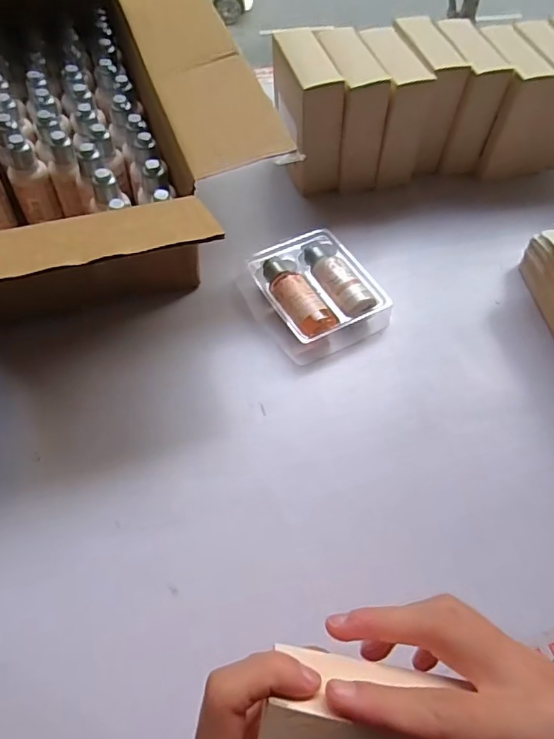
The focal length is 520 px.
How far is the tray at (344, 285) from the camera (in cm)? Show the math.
Edges: (269, 247), (354, 345)
Physical size ~ 10.3 cm
Size in the image = sqrt((354 - 269)**2 + (345 - 247)**2) = 130 px
Distance from the camera = focal length * physical size / size in the image = 520 * 10.3 / 130 = 41.2 cm
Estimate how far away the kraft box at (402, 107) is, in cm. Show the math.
Edges: (388, 27), (405, 183)
Physical size ~ 14.7 cm
Size in the image = sqrt((405 - 388)**2 + (183 - 27)**2) = 157 px
Distance from the camera = focal length * physical size / size in the image = 520 * 14.7 / 157 = 48.7 cm
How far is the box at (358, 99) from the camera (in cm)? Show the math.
Edges: (348, 27), (372, 187)
Physical size ~ 14.9 cm
Size in the image = sqrt((372 - 348)**2 + (187 - 27)**2) = 162 px
Distance from the camera = focal length * physical size / size in the image = 520 * 14.9 / 162 = 47.8 cm
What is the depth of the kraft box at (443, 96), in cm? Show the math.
Edges: (411, 16), (434, 171)
Physical size ~ 14.9 cm
Size in the image = sqrt((434 - 411)**2 + (171 - 16)**2) = 157 px
Distance from the camera = focal length * physical size / size in the image = 520 * 14.9 / 157 = 49.4 cm
